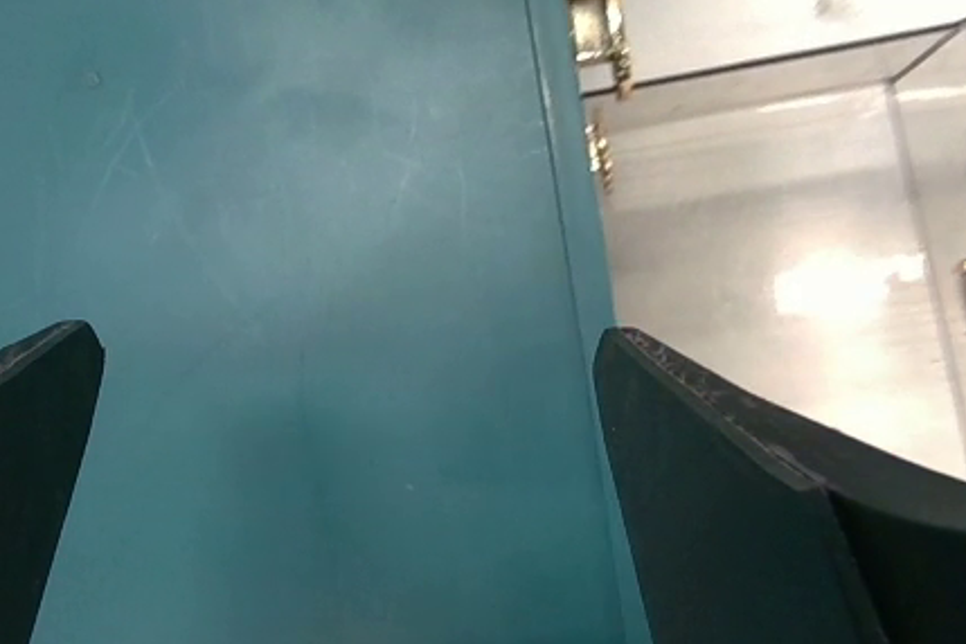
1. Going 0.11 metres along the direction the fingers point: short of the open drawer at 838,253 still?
Yes
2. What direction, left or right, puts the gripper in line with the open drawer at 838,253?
Right
